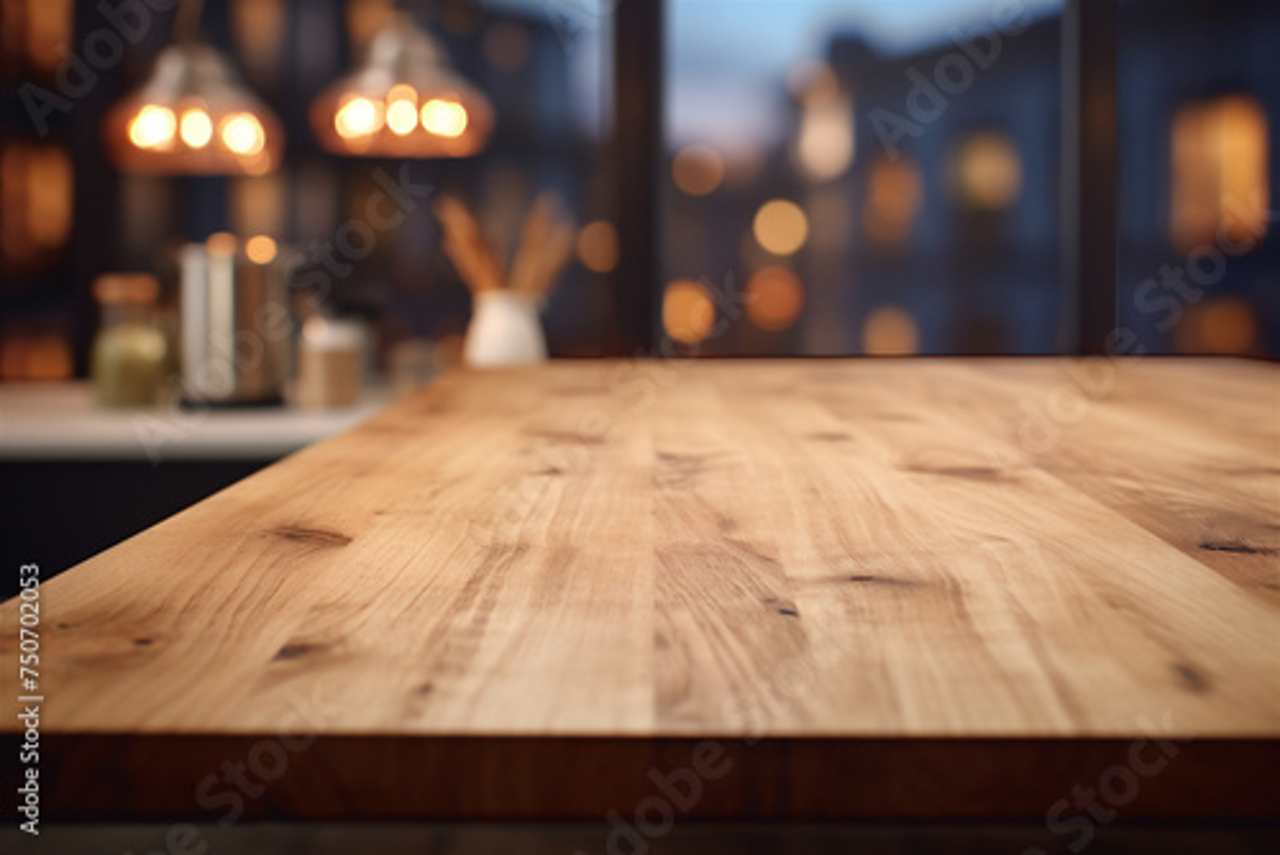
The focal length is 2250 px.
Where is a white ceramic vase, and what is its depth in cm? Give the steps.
Location: (505, 331)
Endpoints: (467, 359), (538, 308)
Apparent span = √((538 − 467)² + (359 − 308)²) = 87 px
Real span ≈ 12.5 cm
Depth = focal length × real span ÷ apparent span = 2250 × 12.5 ÷ 87 = 323.3 cm
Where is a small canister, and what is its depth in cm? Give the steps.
Location: (234, 323)
Endpoints: (231, 236), (236, 405)
Apparent span = √((236 − 231)² + (405 − 236)²) = 169 px
Real span ≈ 22.5 cm
Depth = focal length × real span ÷ apparent span = 2250 × 22.5 ÷ 169 = 299.6 cm
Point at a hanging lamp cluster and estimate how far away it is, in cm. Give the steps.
Location: (403, 101)
Endpoints: (316, 101), (487, 103)
Apparent span = √((487 − 316)² + (103 − 101)²) = 171 px
Real span ≈ 23.2 cm
Depth = focal length × real span ÷ apparent span = 2250 × 23.2 ÷ 171 = 305.3 cm
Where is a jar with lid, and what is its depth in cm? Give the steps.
Location: (129, 341)
Endpoints: (126, 275), (129, 405)
Apparent span = √((129 − 126)² + (405 − 275)²) = 130 px
Real span ≈ 17.8 cm
Depth = focal length × real span ÷ apparent span = 2250 × 17.8 ÷ 130 = 308.1 cm
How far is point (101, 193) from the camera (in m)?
3.419
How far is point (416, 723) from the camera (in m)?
1.429
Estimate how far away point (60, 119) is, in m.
3.422
